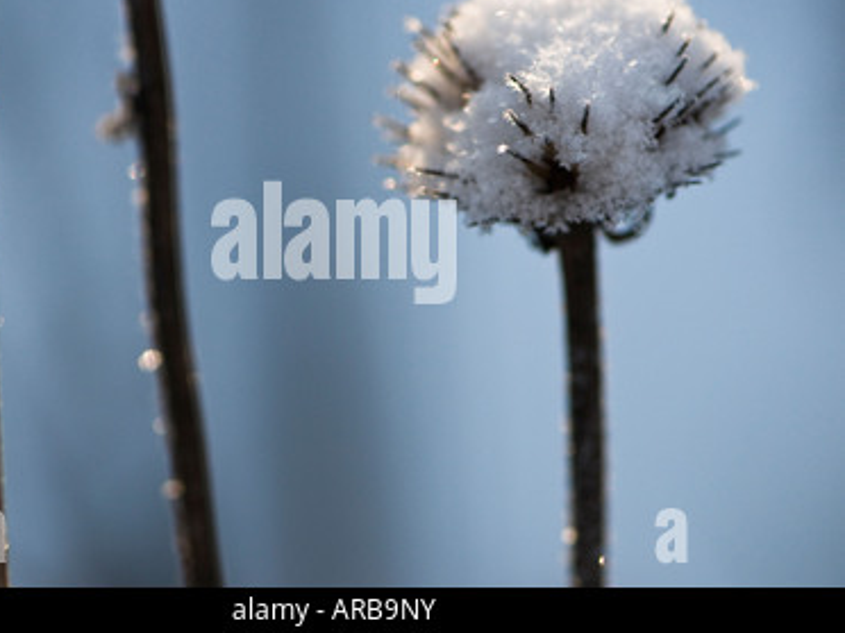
### Guess how far the plant stem located at x=584, y=407 is from the lens. A rough figure will do.
16 cm.

